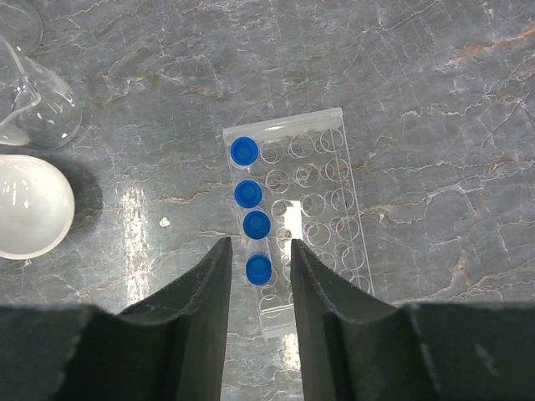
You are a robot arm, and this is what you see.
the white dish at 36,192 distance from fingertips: 16.2 centimetres
